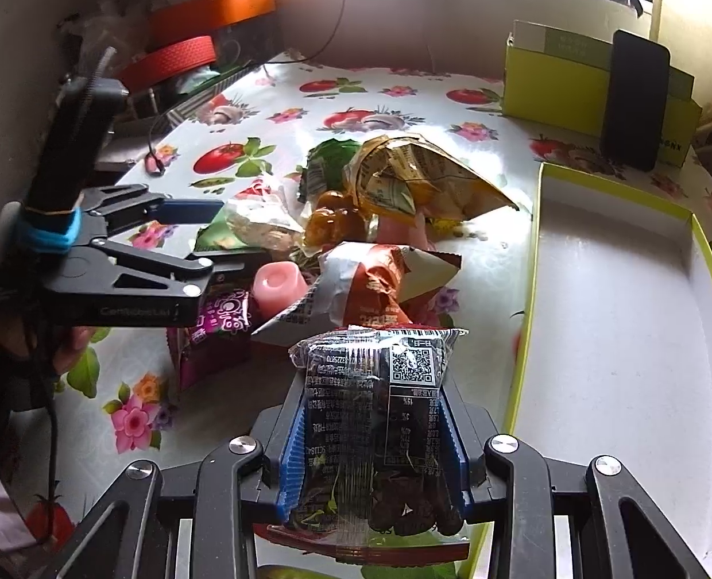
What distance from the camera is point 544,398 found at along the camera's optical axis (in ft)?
0.518

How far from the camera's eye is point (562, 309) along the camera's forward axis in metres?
0.190

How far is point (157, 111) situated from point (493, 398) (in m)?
0.669

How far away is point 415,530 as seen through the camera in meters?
0.092

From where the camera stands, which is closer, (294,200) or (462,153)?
(294,200)

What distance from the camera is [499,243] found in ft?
0.771

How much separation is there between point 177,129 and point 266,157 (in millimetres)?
193

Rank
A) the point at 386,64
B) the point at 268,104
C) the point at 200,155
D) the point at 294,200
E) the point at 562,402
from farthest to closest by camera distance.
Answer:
the point at 386,64 > the point at 268,104 > the point at 200,155 > the point at 294,200 > the point at 562,402

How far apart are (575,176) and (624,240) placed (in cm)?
6.5

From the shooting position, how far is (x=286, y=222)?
0.663 feet

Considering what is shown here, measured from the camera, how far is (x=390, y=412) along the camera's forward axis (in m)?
0.098

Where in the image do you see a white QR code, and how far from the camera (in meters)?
(411,365), 0.103 meters

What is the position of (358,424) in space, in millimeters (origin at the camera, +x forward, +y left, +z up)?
(99, -1, -40)

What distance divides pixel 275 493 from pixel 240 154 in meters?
0.379

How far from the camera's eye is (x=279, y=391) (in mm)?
183

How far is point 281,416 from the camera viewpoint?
0.304 ft

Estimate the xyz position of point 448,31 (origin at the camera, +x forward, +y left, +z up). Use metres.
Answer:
(0.540, -0.176, 0.506)

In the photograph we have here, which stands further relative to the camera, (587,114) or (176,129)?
(176,129)
